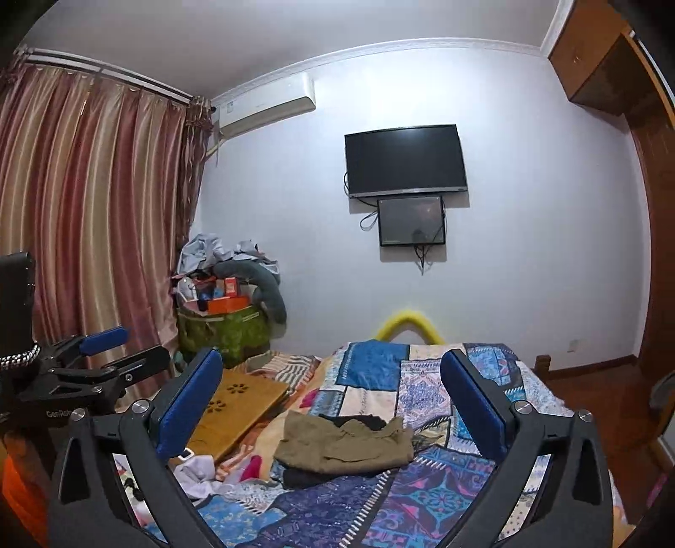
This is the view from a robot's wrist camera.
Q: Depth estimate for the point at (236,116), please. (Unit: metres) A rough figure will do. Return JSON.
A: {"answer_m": 1.7}
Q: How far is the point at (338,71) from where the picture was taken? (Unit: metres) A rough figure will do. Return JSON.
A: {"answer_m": 1.5}
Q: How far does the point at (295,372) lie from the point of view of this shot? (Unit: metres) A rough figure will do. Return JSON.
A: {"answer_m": 1.1}
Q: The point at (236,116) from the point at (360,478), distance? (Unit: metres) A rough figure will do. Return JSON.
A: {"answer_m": 2.3}
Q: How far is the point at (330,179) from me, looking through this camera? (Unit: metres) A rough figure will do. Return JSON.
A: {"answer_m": 1.7}
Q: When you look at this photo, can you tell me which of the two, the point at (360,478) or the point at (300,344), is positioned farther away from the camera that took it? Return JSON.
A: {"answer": "point at (300,344)"}
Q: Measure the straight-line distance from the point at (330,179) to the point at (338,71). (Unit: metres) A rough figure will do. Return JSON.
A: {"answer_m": 0.9}
